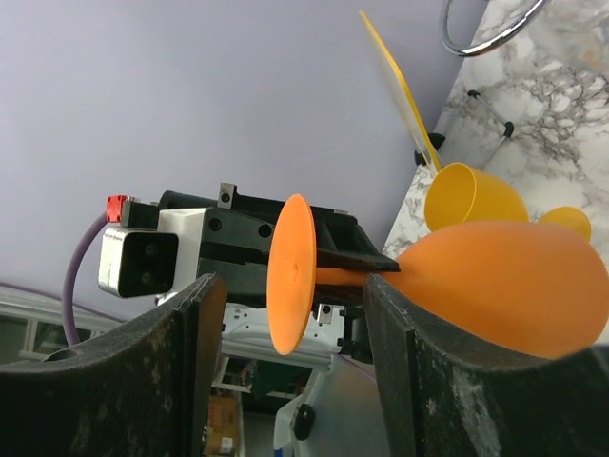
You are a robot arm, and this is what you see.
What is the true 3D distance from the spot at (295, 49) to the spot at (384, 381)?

approx 744 millimetres

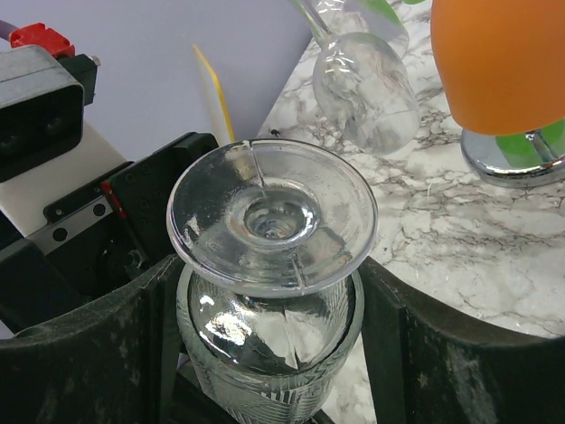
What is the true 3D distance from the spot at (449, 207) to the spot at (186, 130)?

approx 644 millimetres

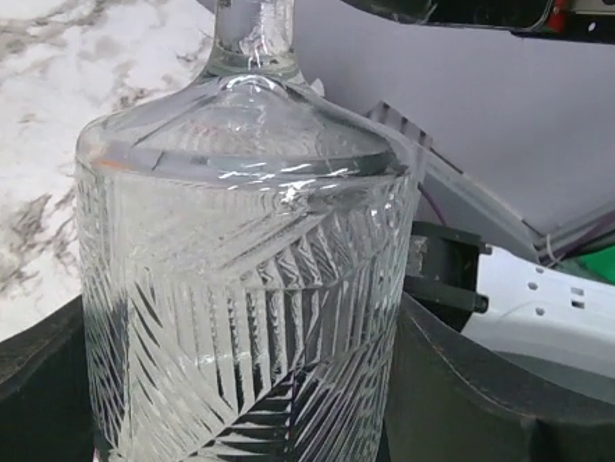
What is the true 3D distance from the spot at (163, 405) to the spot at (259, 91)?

approx 59 millimetres

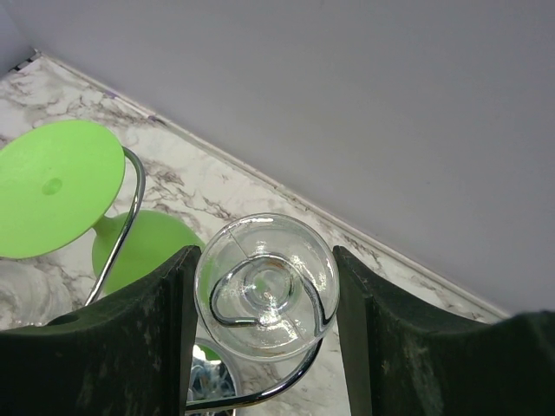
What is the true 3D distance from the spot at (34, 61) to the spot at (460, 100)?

approx 786 millimetres

